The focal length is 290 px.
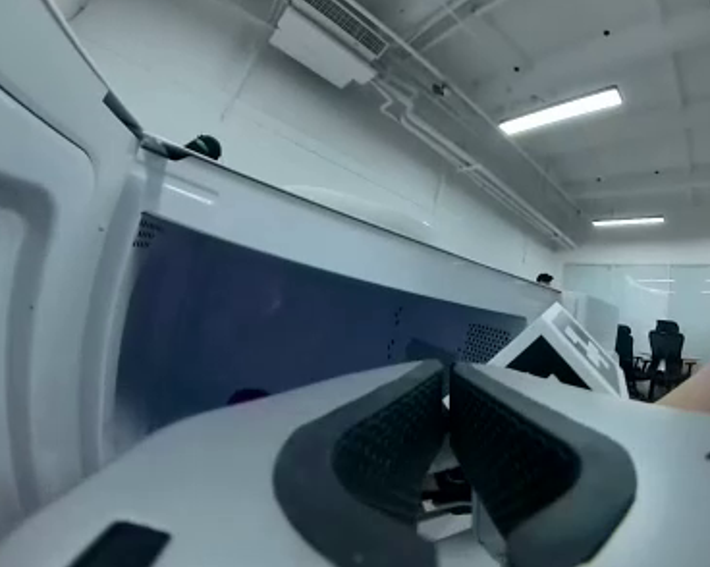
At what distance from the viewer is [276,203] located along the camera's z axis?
6.46 inches

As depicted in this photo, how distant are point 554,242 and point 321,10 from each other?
6.239 meters

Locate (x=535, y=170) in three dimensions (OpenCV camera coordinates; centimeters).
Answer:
(310.4, -196.1, 418.6)

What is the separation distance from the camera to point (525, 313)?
9.30 inches

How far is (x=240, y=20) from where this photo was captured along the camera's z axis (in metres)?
2.260

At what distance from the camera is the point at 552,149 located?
3.514 metres

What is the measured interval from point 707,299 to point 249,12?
7700mm

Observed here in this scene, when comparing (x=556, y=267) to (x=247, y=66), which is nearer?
(x=247, y=66)

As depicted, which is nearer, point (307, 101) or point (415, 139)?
point (307, 101)

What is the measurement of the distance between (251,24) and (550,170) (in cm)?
499.8

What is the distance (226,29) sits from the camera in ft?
7.362

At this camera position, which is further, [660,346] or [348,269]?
[660,346]

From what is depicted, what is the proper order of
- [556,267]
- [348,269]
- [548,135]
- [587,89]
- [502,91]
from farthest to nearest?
1. [556,267]
2. [548,135]
3. [502,91]
4. [587,89]
5. [348,269]

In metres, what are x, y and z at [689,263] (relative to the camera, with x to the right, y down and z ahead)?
(5.748, -0.060, 2.986)

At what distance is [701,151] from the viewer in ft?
6.411

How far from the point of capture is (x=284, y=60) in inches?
101.21

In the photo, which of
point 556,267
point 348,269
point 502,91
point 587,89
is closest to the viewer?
point 348,269

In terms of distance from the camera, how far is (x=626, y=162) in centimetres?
303.8

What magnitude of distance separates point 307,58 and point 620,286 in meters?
6.280

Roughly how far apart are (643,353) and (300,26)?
683.5 cm

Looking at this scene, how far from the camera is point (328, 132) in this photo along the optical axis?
9.662ft

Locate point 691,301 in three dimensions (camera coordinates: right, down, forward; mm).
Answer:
(5599, 653, 2935)

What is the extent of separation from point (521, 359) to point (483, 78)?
12.476ft
